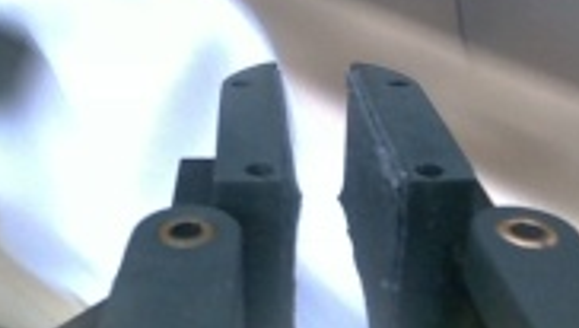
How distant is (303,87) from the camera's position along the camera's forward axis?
19.7cm

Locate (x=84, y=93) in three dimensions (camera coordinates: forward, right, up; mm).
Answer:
(209, -63, 22)

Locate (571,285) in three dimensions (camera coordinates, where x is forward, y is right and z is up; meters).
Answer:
(0.063, 0.024, -0.010)

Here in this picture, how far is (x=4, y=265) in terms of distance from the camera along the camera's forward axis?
187mm

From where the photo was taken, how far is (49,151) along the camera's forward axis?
20.1cm

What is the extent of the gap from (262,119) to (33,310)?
11.6cm

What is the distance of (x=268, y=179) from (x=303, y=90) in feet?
0.407

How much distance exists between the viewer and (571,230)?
7.1cm

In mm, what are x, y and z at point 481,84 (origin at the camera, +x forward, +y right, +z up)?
(183, 50, 21)

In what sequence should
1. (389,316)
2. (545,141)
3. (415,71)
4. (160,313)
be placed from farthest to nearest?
(415,71)
(545,141)
(389,316)
(160,313)

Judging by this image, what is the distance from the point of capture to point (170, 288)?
0.197 ft

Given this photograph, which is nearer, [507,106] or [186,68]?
[507,106]

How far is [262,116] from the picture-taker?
3.49 inches

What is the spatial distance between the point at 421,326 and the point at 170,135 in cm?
12.7

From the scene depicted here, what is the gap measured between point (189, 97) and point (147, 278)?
14.6 cm

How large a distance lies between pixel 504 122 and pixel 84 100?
12.1cm

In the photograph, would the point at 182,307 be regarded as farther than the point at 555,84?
No

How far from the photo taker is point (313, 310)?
16.0cm

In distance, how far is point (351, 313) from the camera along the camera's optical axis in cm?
15.7

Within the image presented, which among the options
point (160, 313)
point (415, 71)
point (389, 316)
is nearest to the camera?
point (160, 313)

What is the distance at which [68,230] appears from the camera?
18.8cm
